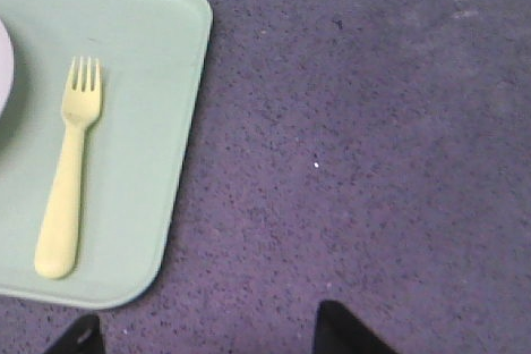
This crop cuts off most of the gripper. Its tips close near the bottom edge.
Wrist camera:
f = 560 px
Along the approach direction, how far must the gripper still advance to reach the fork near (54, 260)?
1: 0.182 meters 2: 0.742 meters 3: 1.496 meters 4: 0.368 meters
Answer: 1: 0.182 meters
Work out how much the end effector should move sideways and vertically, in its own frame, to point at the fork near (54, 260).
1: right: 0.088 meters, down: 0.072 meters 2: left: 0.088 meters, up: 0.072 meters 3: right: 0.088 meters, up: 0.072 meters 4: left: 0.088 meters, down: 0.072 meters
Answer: 4: left: 0.088 meters, down: 0.072 meters
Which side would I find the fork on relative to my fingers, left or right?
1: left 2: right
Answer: 1: left
